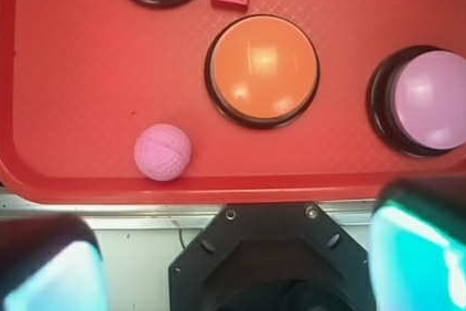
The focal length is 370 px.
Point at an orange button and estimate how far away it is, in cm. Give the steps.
Position in the image: (262, 68)
Edge pixels: (212, 96), (312, 46)
Span in the image = √((312 - 212)² + (96 - 46)²) = 112 px
Actual span ≈ 8.0 cm
Depth = focal length × actual span / span in the image = 370 × 8.0 / 112 = 26.4 cm
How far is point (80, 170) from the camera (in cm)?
28.0
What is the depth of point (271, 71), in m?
0.252
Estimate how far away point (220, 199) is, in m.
0.267
